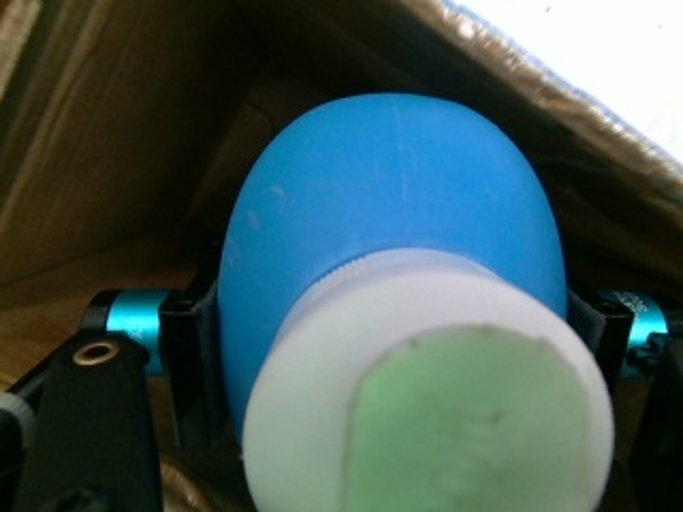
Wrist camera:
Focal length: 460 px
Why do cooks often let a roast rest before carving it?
Resting helps the meat hold on to its juices when it is cut.
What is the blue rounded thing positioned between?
It is between the two jaws of the gripper.
Does the spot at pixel (139, 325) lie beyond 100 mm of the camera? True or false?
False
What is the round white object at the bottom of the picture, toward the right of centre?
It is the lid of a bottle, with a pale green patch on top.
Which is the far one, the spot at pixel (212, 361) or the cap @ (425, 374)?
The spot at pixel (212, 361)
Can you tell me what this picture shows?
A blue bottle with a white lid bearing a pale green patch sits between the black and teal jaws of a gripper, with brown cardboard around it.
What is the depth value of the blue bottle @ (393, 225)?
78 mm
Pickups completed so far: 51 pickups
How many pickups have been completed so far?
51 pickups have been completed so far.
